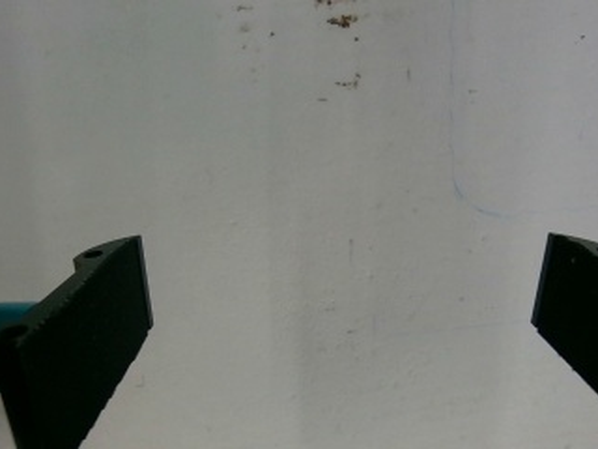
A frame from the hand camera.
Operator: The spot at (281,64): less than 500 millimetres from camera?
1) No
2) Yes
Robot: 2
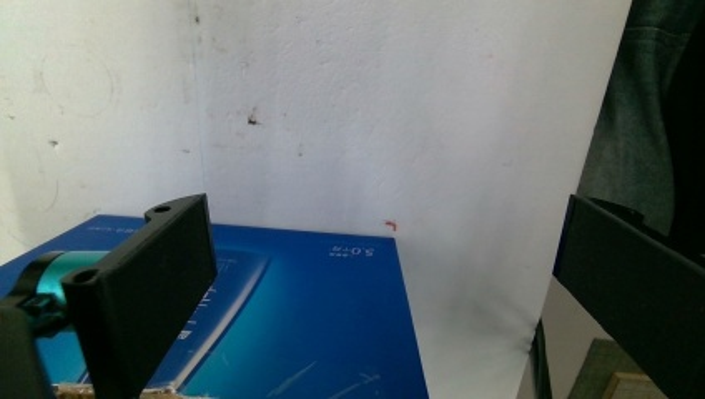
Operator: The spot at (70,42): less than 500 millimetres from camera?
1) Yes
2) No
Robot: 1
